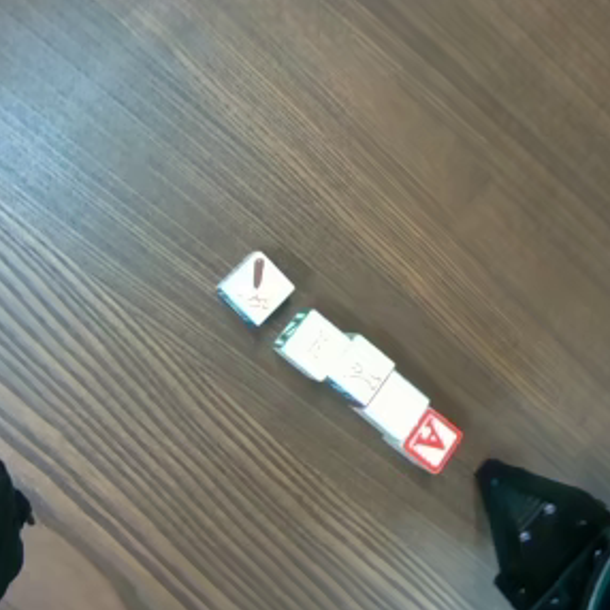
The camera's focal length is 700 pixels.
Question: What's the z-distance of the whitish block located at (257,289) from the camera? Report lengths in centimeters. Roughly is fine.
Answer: Seen from the camera, the whitish block located at (257,289) lies at a depth of 38 cm.

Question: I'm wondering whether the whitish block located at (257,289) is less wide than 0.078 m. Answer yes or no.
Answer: yes

